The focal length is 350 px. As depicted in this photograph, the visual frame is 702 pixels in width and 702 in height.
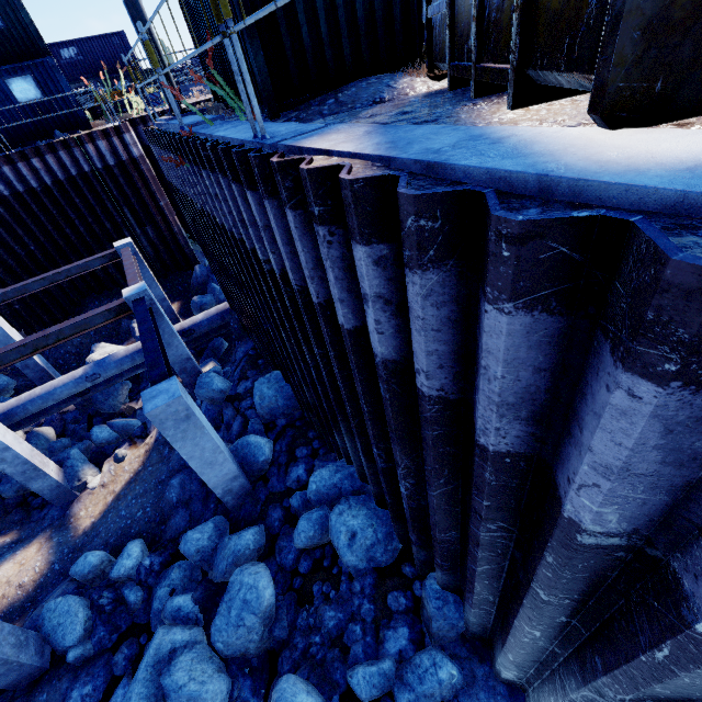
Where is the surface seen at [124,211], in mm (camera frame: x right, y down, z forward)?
(-10375, -6406, 16078)

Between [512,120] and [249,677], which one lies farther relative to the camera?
[249,677]

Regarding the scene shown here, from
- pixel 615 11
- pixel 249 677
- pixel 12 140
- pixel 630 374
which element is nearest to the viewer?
pixel 630 374

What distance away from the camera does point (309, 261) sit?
9.76 ft

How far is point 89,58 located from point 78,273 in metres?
28.0

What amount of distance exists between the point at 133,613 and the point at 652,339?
33.0ft

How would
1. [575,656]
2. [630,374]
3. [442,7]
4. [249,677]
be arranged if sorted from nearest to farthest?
[630,374], [575,656], [442,7], [249,677]

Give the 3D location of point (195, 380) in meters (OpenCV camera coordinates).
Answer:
(-5.00, 0.94, 11.30)

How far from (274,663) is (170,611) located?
91.3 inches

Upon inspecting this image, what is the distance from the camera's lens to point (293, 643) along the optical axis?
5.51 m

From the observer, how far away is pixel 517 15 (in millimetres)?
2006

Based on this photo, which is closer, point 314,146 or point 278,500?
point 314,146

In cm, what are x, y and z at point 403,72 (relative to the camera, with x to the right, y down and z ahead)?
(68, -361, 455)

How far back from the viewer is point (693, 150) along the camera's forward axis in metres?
1.18

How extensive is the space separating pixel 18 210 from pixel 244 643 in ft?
58.8

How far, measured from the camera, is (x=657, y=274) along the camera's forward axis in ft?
2.76

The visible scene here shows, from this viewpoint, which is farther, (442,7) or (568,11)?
(442,7)

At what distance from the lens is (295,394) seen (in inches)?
331

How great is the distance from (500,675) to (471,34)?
6597mm

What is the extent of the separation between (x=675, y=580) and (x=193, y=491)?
955 centimetres

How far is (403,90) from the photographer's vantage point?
3973mm

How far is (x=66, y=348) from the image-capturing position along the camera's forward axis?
15516mm

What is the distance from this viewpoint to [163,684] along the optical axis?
5.32 m
